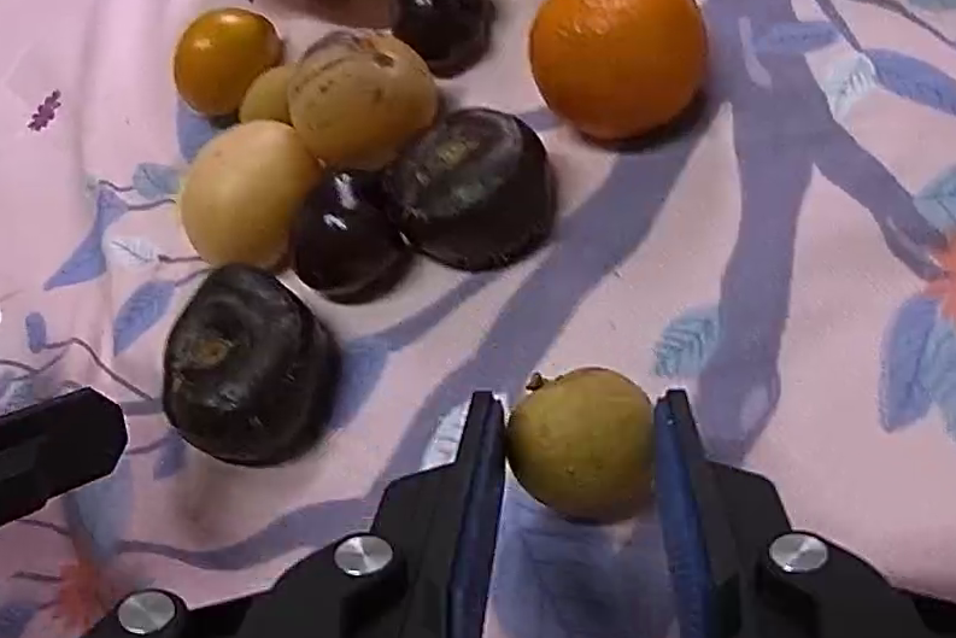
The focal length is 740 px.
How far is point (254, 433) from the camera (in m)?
0.15
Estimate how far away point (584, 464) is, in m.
0.12
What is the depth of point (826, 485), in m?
0.13
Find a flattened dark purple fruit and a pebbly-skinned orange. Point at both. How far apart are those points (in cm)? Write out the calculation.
Flattened dark purple fruit: at (470, 188), depth ≈ 17.0 cm
Pebbly-skinned orange: at (619, 50), depth ≈ 17.2 cm
Gap in the image plane ≈ 4.8 cm
Depth gap = 17.2 − 17.0 = 0.2 cm
Straight-line distance = √(gap in the image plane² + depth gap²) = √(4.8² + 0.2²) = 4.8 cm
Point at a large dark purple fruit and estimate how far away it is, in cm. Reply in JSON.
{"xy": [247, 363], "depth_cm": 15.2}
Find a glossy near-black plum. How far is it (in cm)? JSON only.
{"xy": [350, 236], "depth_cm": 17.1}
